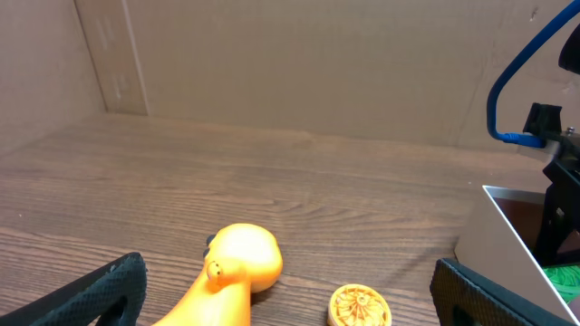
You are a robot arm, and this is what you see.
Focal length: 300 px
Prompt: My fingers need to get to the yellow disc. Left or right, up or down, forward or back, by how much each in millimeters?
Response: Right: 57mm; down: 145mm; forward: 101mm

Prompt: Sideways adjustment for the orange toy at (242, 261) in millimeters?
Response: Left: 39mm

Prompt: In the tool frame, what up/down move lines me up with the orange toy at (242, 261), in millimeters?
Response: Down: 104mm

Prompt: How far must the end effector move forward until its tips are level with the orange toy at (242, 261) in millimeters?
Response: 109mm

